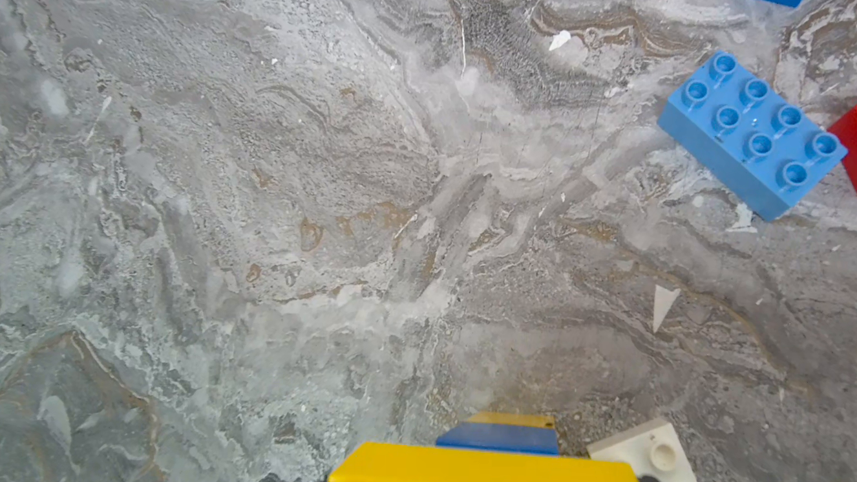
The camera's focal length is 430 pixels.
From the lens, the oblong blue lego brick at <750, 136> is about 177 mm away.
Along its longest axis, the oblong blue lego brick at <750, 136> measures 63 mm.
